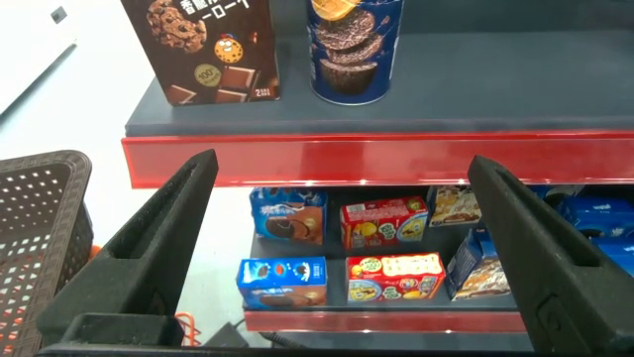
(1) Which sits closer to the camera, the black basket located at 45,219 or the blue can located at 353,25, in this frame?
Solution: the blue can
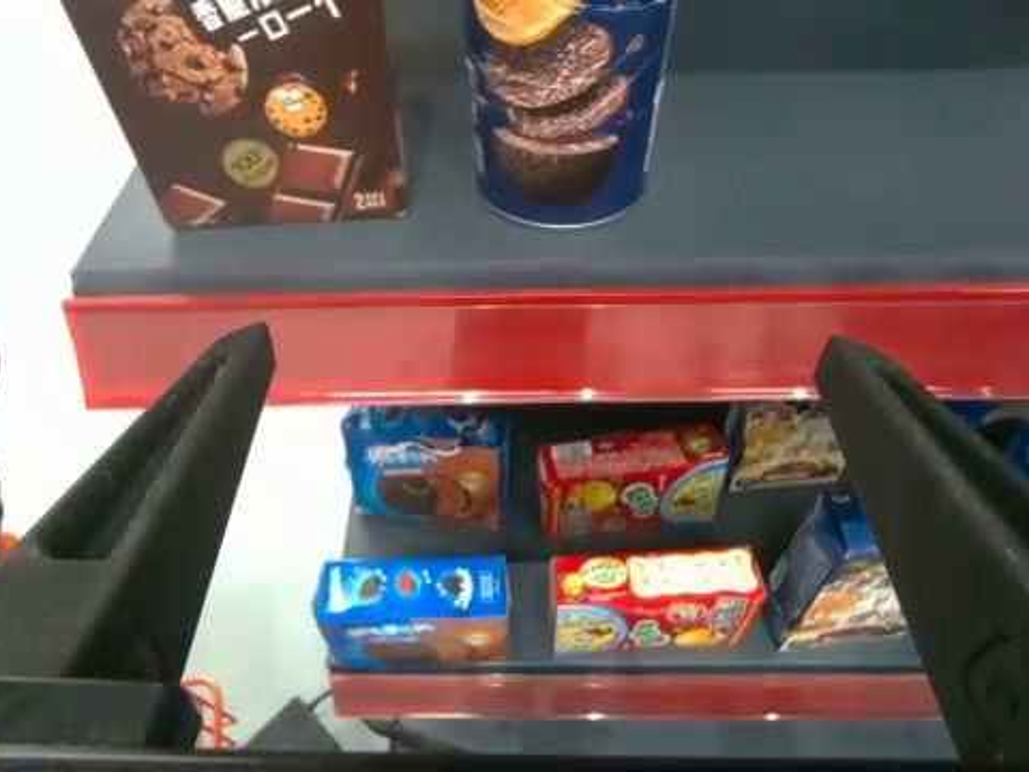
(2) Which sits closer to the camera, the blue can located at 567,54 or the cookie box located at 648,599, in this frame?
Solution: the blue can
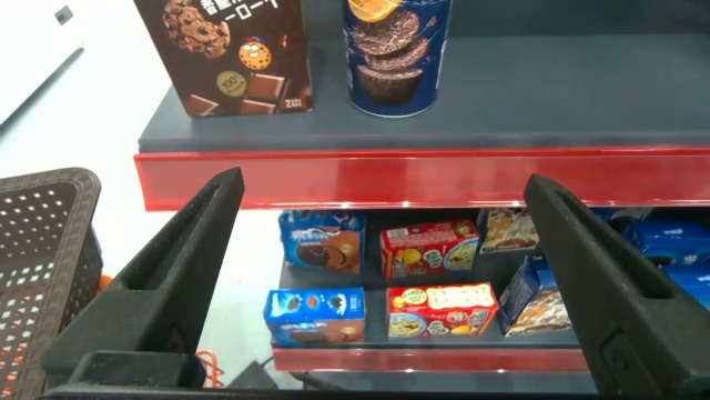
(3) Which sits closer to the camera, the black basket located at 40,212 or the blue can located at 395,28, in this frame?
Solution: the blue can
